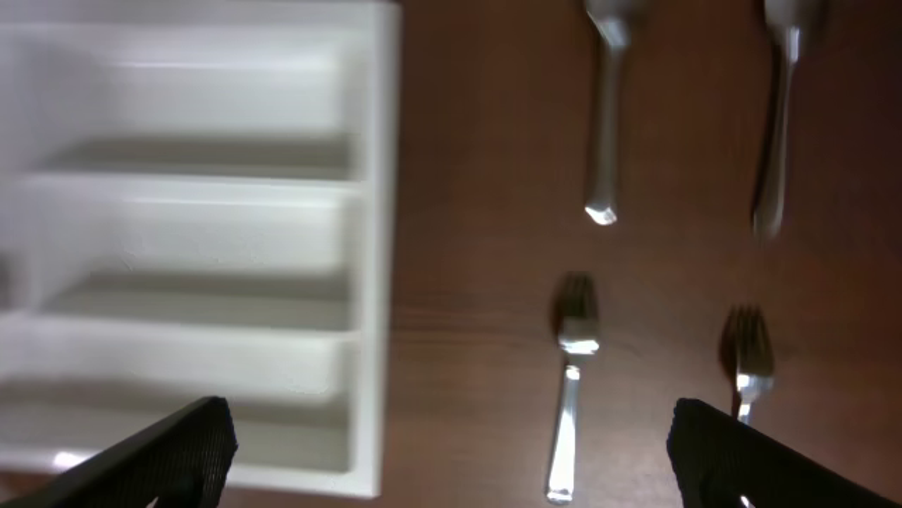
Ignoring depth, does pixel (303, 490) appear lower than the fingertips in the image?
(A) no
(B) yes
B
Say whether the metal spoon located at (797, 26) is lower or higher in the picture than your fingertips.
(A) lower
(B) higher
B
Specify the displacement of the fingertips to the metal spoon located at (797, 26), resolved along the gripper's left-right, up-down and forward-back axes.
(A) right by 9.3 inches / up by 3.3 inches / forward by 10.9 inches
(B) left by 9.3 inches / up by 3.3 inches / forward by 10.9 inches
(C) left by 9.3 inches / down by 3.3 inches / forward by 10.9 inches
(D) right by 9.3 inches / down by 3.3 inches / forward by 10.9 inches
A
